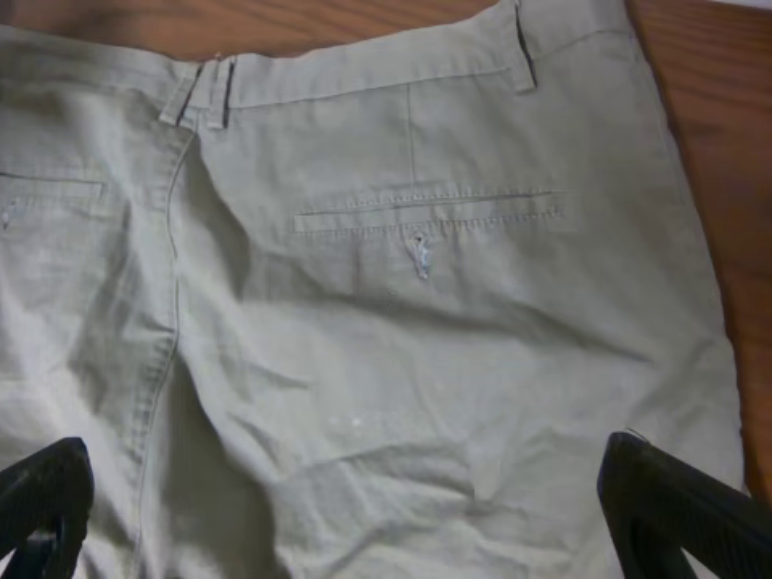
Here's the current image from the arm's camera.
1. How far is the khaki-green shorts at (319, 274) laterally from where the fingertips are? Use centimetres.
1.3 centimetres left
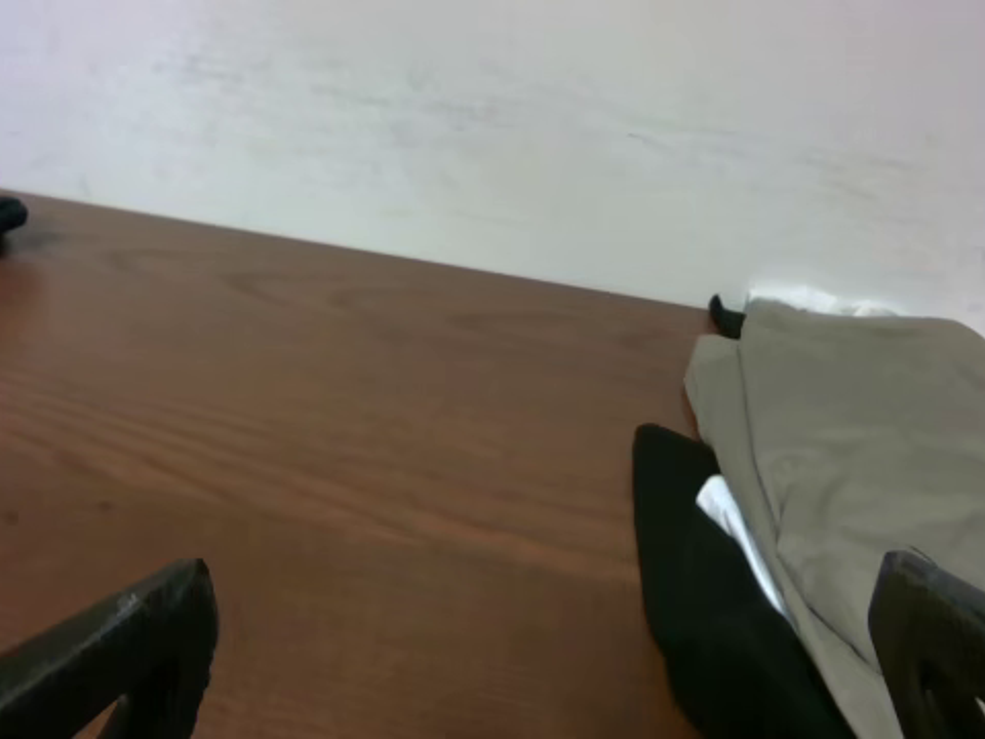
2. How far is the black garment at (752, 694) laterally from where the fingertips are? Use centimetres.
8.7 centimetres right
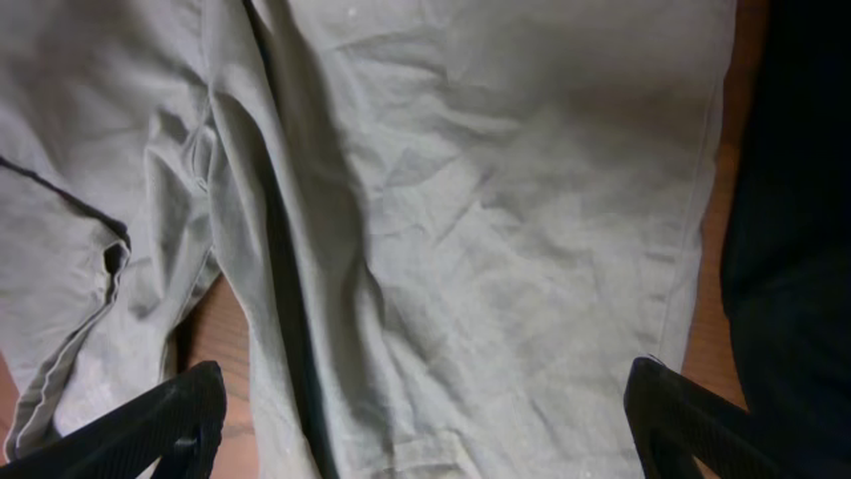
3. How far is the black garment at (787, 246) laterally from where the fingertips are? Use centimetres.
16.5 centimetres right
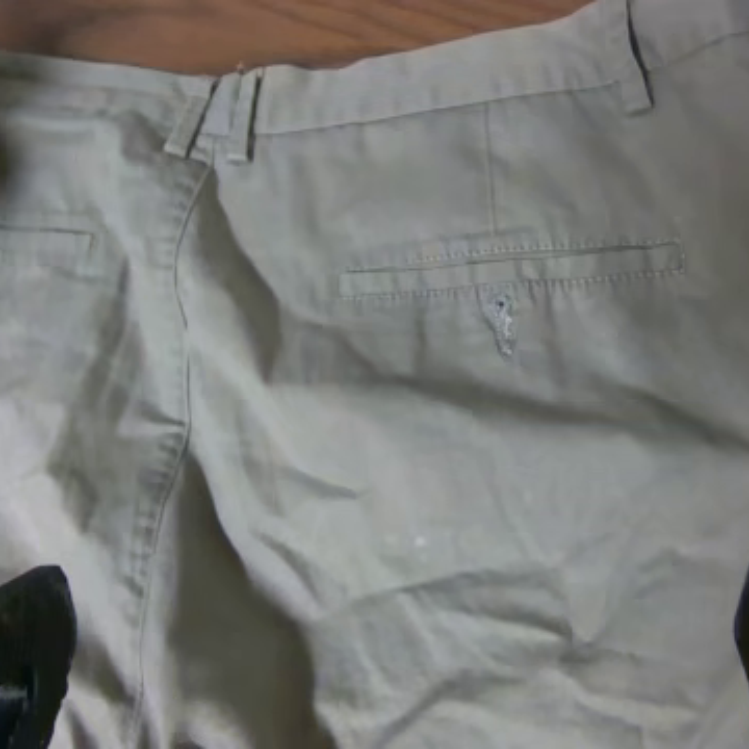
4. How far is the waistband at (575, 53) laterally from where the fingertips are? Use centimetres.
7.2 centimetres right
